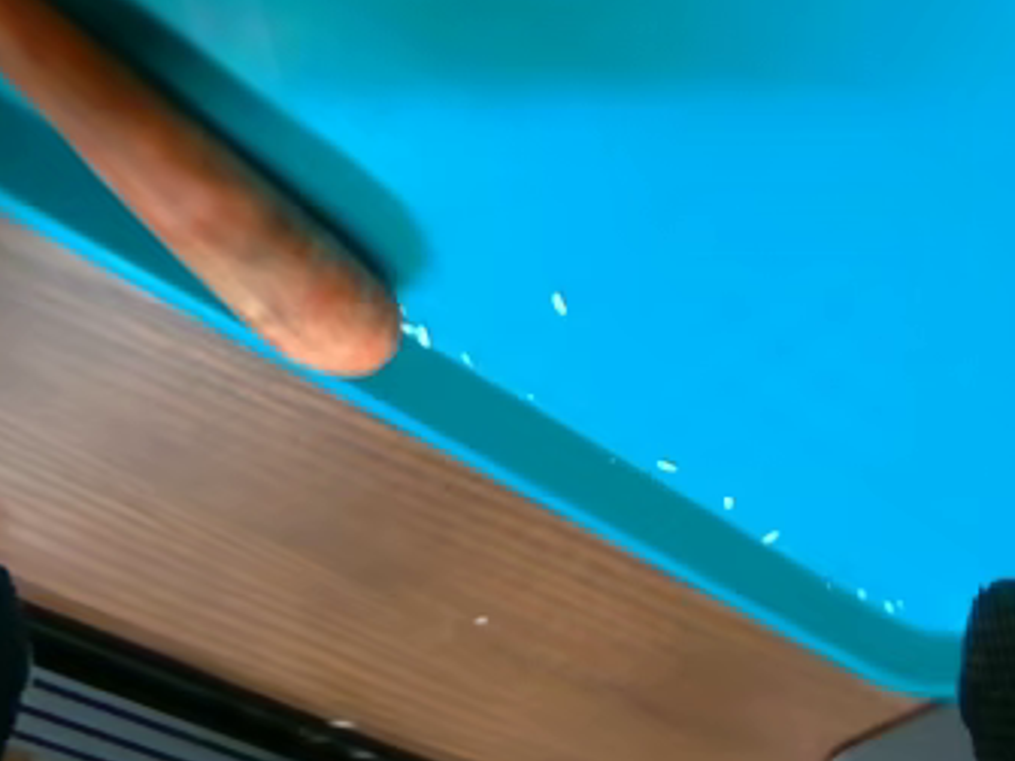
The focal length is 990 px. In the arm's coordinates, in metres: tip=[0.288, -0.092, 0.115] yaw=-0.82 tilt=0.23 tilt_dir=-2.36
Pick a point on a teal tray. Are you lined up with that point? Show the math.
Teal tray: pixel (846, 71)
Spot straight below the gripper: (489, 42)
Error right in the image ≈ 0.071 m
Error up in the image ≈ -0.005 m
Image right, in the arm's axes = (cos(yaw), sin(yaw)) = (cos(-0.82), sin(-0.82)) = (0.682, -0.731)
Image up, in the arm's axes = (-sin(yaw), cos(yaw)) = (0.731, 0.682)
Move = error right × image right + error up × image up = 0.071 × (0.682, -0.731) + (-0.005) × (0.731, 0.682) = (0.045, -0.055) m
Target = tip + move = (0.288, -0.092) + (0.045, -0.055) = (0.333, -0.147) m
Length of the move = √(0.045² + (-0.055)²) = 0.071 m
Lined up (within 0.02 m)? 0.071 ≥ 0.02, so no
